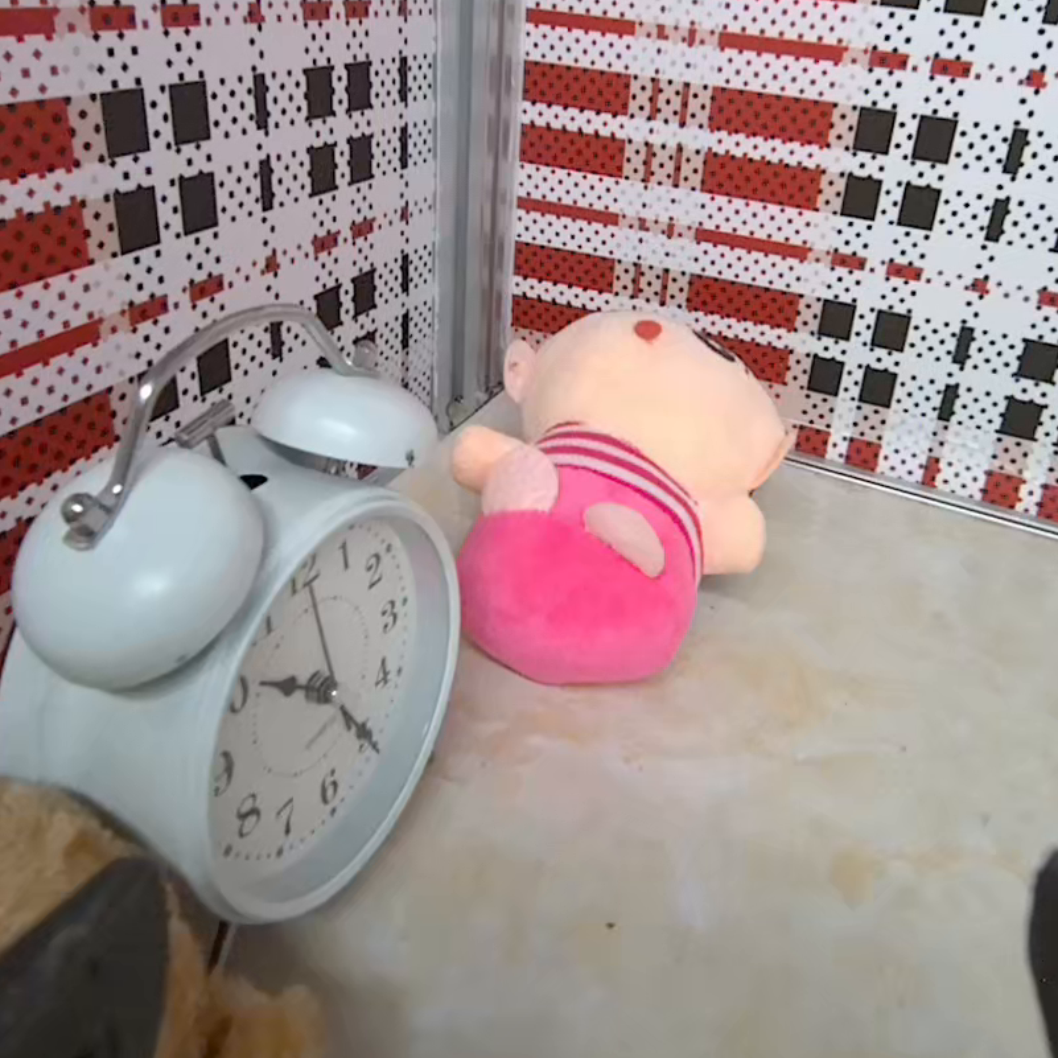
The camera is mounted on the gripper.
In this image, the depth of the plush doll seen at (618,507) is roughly 30.4 centimeters.
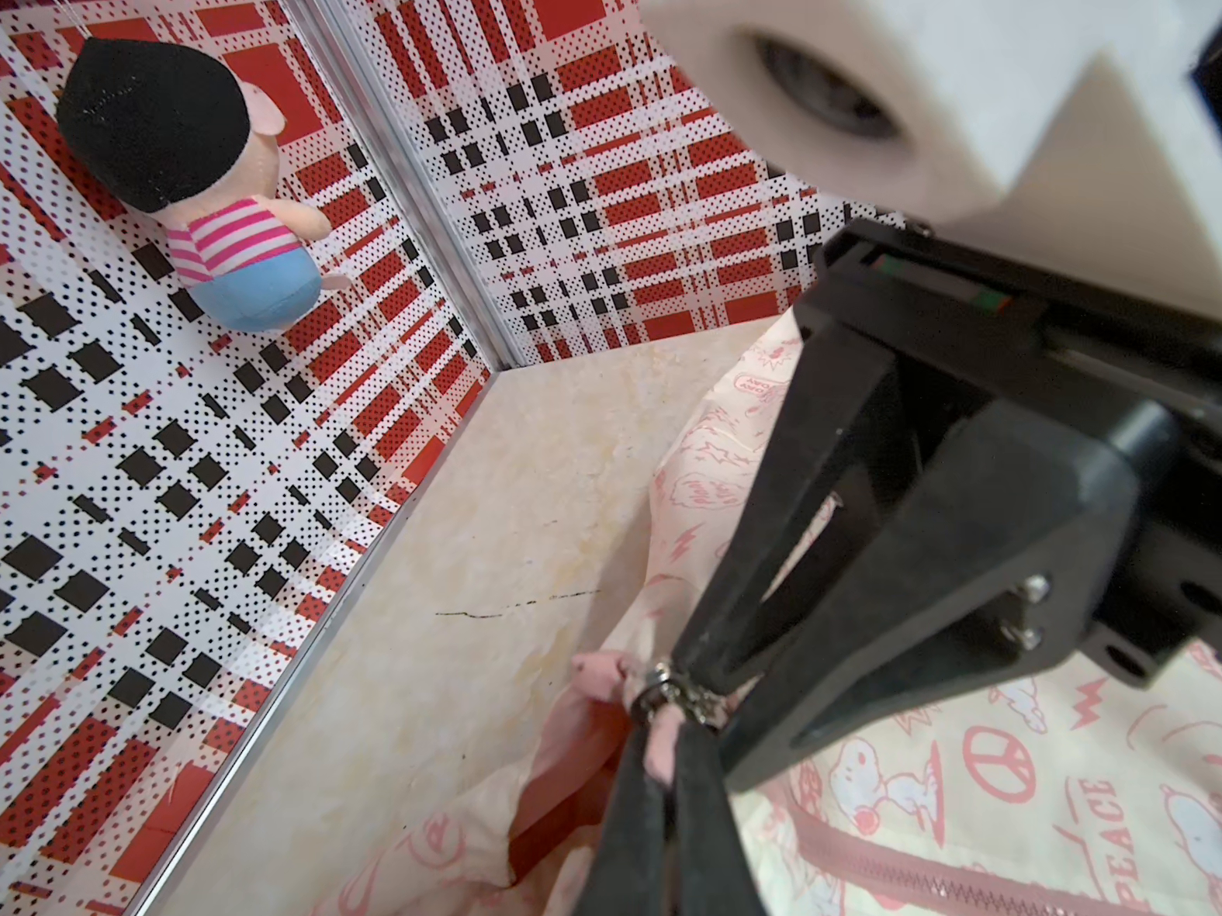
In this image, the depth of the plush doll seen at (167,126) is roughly 33.5 centimeters.
